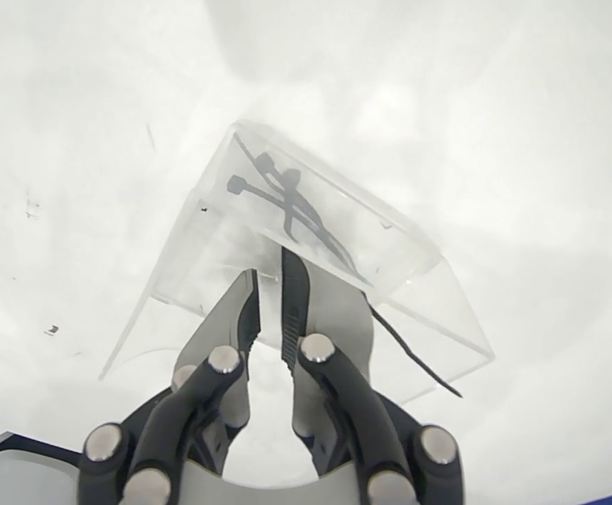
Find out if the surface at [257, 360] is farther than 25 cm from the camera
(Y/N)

N

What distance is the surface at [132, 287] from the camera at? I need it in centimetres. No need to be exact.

13 cm

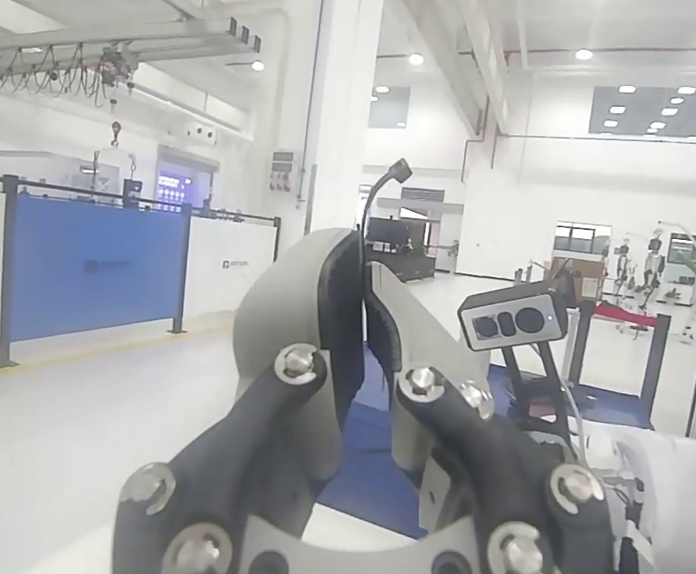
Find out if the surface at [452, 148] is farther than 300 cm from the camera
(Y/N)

Y

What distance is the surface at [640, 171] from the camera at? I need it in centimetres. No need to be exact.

639 cm

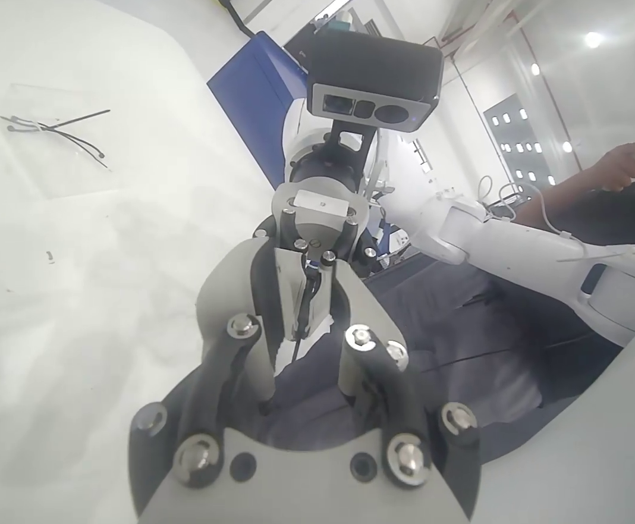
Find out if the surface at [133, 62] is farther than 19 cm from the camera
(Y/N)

Y

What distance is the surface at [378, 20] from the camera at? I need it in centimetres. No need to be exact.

554 cm

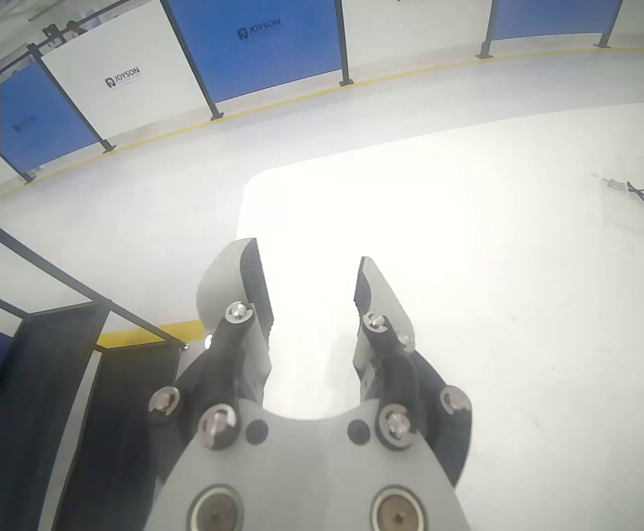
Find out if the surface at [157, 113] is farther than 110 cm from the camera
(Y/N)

Y

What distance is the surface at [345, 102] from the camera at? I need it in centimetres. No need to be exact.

225 cm

